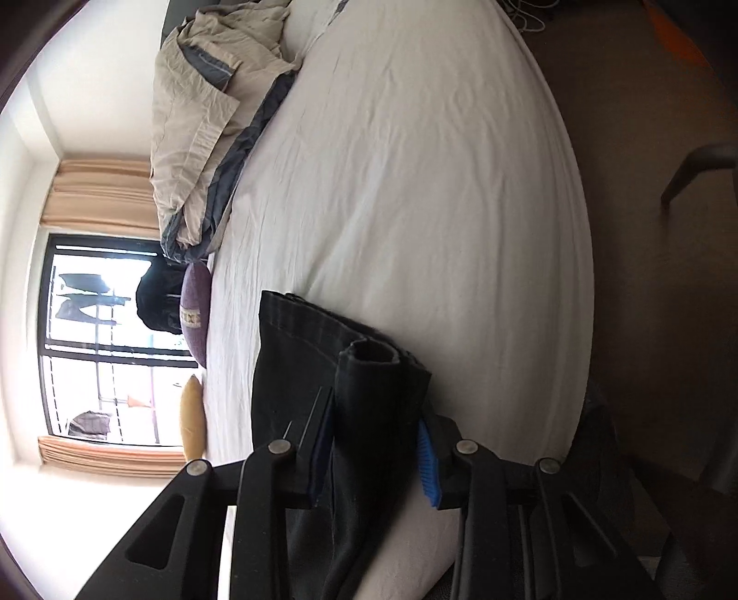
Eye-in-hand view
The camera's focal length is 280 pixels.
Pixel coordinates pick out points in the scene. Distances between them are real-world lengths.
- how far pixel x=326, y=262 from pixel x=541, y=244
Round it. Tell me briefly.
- About 0.14 m.
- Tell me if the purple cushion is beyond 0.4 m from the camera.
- Yes
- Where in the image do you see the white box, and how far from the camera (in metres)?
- The camera can't see the white box from here.
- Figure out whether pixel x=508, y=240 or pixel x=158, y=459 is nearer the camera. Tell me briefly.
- Pixel x=508, y=240 is the nearer one.
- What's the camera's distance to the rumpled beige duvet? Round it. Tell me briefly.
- 0.43 m from the camera.
